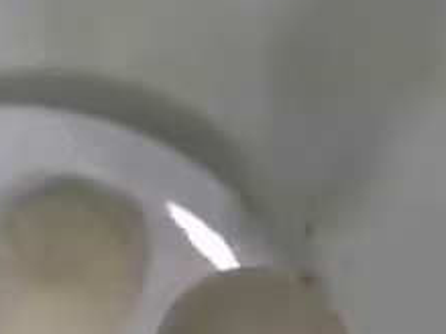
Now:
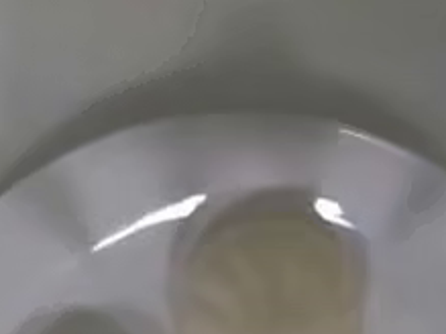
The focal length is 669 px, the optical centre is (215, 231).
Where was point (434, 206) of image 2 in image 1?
[204, 198]
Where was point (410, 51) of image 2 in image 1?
[200, 73]
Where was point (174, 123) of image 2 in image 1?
out of view
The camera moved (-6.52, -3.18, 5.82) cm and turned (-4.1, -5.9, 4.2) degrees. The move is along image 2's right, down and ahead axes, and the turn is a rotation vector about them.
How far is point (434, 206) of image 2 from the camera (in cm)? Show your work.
Same point in image 1: (204, 198)
Lens distortion: small
Without the rotation = (204, 198) rotated by (4.1, 5.9, -4.2) degrees = (269, 148)
Parallax in x = 269 − 434 = -165 px
Pixels from centre = 269 − 215 = 54 px
Depth = (focal length × move right − pixels from centre × move ahead) ÷ parallax = (669 × (-6.52) − 54 × 5.82) ÷ (-165) = (-4361.88 − 314.28) ÷ (-165) = -4676.16 ÷ (-165) = 28.3 cm
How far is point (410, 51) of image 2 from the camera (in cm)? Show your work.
Same point in image 1: (200, 73)
Lens distortion: small
Without the rotation = (200, 73) rotated by (4.1, 5.9, -4.2) degrees = (256, 20)
Parallax in x = 256 − 410 = -154 px
Pixels from centre = 256 − 215 = 41 px
Depth = (focal length × move right − pixels from centre × move ahead) ÷ parallax = (669 × (-6.52) − 41 × 5.82) ÷ (-154) = (-4361.88 − 238.62) ÷ (-154) = -4600.5 ÷ (-154) = 29.9 cm
